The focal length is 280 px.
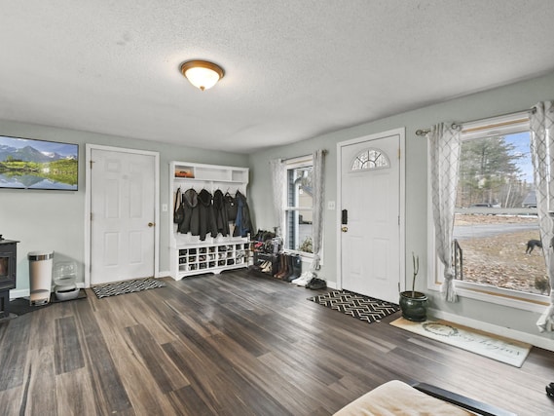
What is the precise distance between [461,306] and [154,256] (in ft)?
14.8

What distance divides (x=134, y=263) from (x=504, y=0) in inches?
205

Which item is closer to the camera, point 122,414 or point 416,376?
point 122,414

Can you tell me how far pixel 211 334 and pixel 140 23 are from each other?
2644 mm

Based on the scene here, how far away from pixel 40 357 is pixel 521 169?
4.68 metres

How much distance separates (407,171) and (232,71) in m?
2.41

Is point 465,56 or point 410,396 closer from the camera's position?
point 410,396

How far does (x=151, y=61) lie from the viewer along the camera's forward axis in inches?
87.2

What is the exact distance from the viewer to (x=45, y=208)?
12.6 feet

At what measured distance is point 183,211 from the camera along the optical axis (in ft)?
16.5

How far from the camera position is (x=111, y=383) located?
6.29 feet

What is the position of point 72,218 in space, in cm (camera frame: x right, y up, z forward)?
(-310, -16, 404)

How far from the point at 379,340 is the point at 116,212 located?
418 cm

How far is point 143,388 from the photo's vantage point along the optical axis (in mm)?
1879

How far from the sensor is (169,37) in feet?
6.25

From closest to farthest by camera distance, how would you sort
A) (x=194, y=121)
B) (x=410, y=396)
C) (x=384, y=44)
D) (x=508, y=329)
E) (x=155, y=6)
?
(x=410, y=396) < (x=155, y=6) < (x=384, y=44) < (x=508, y=329) < (x=194, y=121)

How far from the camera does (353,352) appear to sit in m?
2.44

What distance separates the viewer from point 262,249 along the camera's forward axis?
5.16 metres

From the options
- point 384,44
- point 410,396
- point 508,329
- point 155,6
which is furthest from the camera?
point 508,329

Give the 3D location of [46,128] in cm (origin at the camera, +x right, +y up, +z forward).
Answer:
(-336, 116, 386)

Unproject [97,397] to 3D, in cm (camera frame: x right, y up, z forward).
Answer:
(-118, -125, 176)

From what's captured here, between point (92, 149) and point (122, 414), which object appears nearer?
point (122, 414)

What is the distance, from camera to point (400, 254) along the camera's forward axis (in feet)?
11.6
